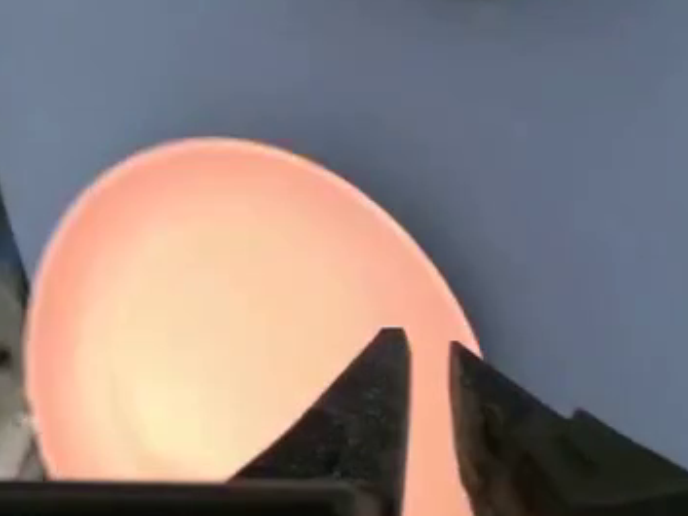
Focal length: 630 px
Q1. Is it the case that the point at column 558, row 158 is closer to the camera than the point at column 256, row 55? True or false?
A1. True.

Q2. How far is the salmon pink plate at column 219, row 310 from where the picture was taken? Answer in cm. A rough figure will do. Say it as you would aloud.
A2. Twenty-five centimetres.

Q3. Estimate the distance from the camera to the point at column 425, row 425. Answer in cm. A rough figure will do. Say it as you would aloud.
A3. Twenty centimetres.

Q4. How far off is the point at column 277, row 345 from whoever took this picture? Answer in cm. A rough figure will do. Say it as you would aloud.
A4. Twenty-four centimetres.

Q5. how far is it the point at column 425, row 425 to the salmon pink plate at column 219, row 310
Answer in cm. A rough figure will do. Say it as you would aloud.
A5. Nine centimetres.

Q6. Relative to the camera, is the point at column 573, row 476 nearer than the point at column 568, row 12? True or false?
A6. True.

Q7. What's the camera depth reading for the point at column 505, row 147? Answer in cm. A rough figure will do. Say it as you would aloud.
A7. Nineteen centimetres.

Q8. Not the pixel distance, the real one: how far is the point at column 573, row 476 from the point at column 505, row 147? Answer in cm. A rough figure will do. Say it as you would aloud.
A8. Fifteen centimetres.

